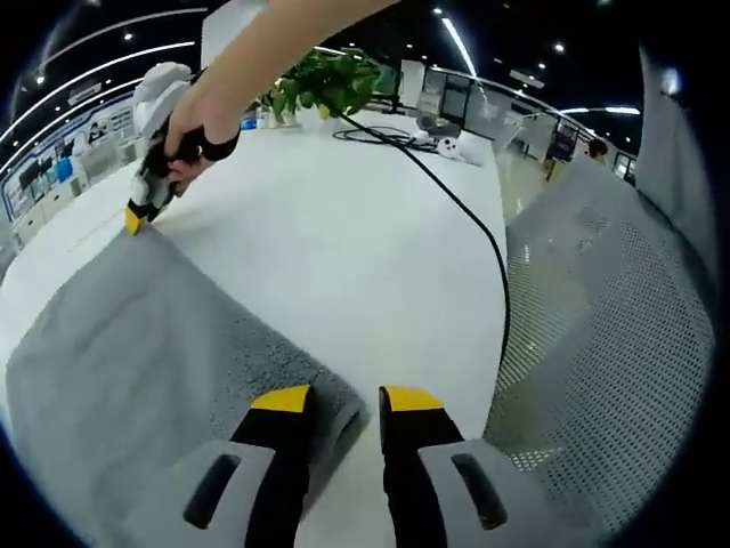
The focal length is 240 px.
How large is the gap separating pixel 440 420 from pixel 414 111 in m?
3.647

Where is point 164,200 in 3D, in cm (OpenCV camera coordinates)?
(-21.1, -8.5, 19.4)

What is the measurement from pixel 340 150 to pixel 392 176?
17.8 cm

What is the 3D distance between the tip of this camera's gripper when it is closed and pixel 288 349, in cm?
4.4

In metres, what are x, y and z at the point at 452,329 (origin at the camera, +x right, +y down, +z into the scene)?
(0.070, 0.038, 0.164)

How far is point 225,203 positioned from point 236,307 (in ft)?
0.607

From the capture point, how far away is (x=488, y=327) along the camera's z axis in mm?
168

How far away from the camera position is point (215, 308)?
0.506ft

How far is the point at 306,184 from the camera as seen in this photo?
325mm

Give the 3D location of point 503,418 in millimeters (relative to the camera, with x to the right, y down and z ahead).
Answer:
(94, 90, 113)

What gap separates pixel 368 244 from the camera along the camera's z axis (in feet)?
0.751

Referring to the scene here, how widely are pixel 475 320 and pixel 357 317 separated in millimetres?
93

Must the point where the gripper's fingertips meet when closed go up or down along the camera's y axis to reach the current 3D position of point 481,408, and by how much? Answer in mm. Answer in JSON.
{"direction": "down", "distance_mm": 31}

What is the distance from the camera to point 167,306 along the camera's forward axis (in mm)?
149

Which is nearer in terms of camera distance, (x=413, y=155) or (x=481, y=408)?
(x=481, y=408)

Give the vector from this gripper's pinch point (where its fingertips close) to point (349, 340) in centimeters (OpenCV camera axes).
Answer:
(-0.2, -1.0, 2.8)

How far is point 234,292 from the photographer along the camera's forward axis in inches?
6.74

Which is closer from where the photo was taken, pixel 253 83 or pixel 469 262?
pixel 253 83

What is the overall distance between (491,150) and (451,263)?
39.67 inches

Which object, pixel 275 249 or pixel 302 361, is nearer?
pixel 302 361

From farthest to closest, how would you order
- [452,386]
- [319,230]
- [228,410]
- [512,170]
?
1. [512,170]
2. [319,230]
3. [452,386]
4. [228,410]

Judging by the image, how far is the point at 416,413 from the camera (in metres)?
0.084

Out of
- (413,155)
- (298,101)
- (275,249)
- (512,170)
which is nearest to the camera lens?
(275,249)

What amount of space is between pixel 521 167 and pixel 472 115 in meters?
1.990

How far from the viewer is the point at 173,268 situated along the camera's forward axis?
0.584 ft

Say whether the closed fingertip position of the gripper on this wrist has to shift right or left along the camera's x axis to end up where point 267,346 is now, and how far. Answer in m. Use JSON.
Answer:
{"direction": "left", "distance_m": 0.053}

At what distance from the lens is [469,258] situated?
23.0 centimetres
